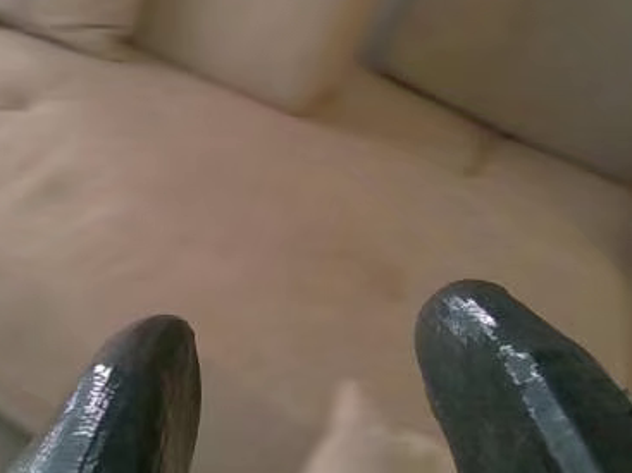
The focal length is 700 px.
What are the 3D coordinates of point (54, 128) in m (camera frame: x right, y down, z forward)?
(-0.335, -0.139, 0.881)

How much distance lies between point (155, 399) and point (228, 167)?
0.86 meters

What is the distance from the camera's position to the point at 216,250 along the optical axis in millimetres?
819

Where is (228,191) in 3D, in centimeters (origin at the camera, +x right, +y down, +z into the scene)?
(-11.1, -5.5, 88.6)

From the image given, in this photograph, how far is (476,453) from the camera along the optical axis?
8.3 cm

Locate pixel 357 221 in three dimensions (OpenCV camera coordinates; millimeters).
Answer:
(52, -19, 922)

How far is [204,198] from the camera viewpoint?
2.841 feet

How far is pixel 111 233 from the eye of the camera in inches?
31.57

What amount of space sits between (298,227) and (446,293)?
0.78m

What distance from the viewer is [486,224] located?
103.0 cm

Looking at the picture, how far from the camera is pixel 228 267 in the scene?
810mm

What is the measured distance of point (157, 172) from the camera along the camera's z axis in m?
0.88

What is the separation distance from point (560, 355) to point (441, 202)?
3.201 feet

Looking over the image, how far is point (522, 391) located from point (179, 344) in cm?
3.9

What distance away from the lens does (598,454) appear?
2.49 inches

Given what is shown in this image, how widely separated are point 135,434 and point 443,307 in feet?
0.16

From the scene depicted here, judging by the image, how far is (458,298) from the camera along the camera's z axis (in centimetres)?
9.5
